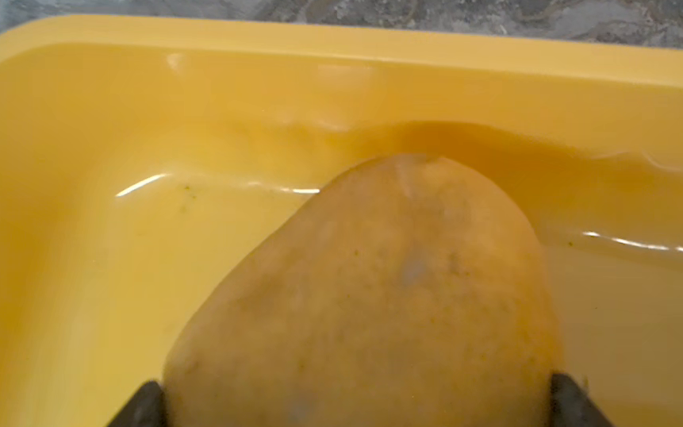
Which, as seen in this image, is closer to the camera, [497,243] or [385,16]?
[497,243]

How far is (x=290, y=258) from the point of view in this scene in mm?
96

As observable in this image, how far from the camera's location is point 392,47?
11.7cm

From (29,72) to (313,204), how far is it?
0.09 m

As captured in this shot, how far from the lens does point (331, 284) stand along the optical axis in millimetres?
92

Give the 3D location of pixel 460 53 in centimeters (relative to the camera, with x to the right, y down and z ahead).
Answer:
(2.6, -3.4, 11.4)

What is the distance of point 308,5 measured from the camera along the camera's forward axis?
19.9 cm

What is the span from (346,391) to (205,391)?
0.02 meters

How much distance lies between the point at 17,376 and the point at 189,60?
0.12 metres

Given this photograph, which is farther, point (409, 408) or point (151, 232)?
point (151, 232)

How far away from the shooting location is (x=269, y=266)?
0.10 meters

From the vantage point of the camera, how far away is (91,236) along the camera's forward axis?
0.624 ft

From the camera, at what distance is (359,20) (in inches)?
7.59

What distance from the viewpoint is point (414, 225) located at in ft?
0.32

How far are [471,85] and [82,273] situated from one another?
0.476ft

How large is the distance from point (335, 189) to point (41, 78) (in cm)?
9.4

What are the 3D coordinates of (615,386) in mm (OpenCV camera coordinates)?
(77, 44, 159)

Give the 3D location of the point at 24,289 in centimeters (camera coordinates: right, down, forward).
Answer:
(-10.0, 2.1, 17.9)

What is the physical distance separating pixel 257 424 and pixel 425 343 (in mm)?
27

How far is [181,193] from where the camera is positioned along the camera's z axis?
194 millimetres

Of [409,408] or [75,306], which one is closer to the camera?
[409,408]
